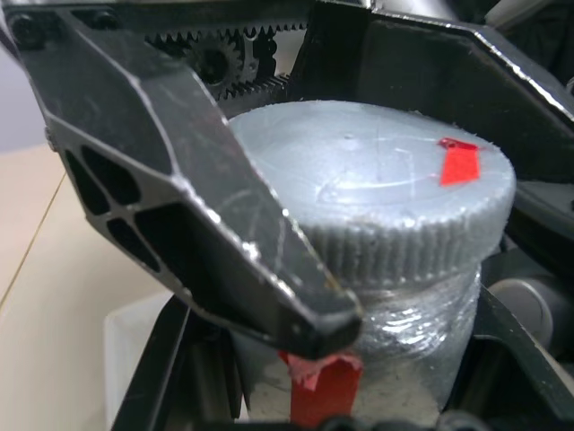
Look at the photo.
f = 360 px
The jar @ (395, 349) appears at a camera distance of 5.3 centimetres.
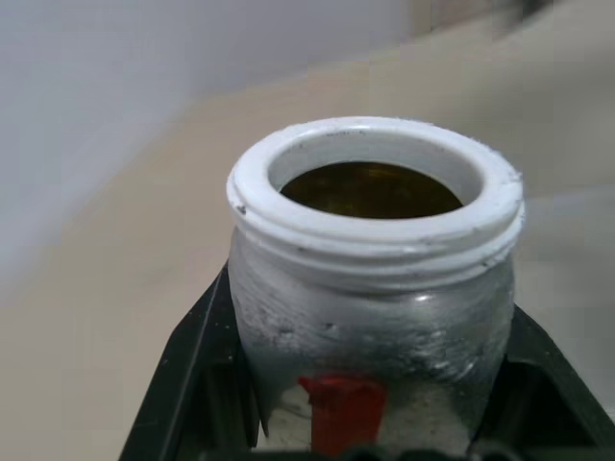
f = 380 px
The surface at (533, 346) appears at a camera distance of 6.1 centimetres.
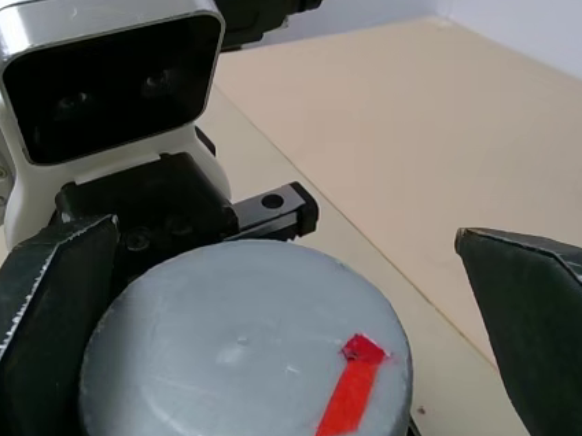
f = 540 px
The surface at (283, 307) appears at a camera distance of 8.5 centimetres.
